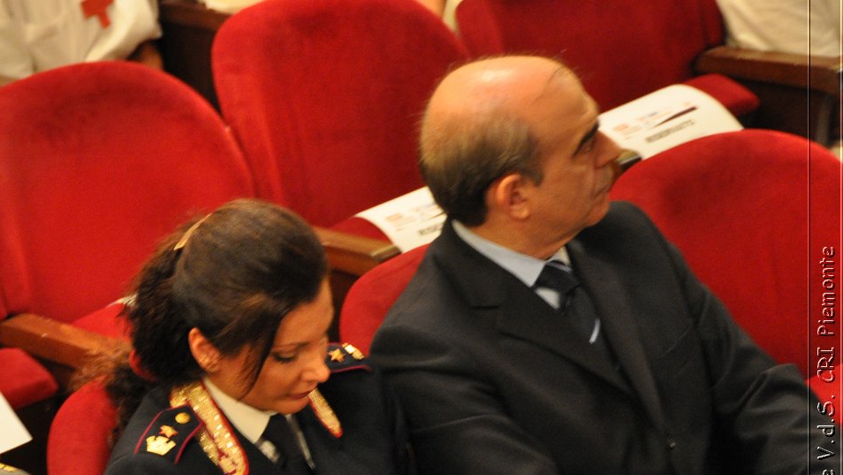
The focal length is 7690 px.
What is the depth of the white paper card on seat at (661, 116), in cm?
1001.3
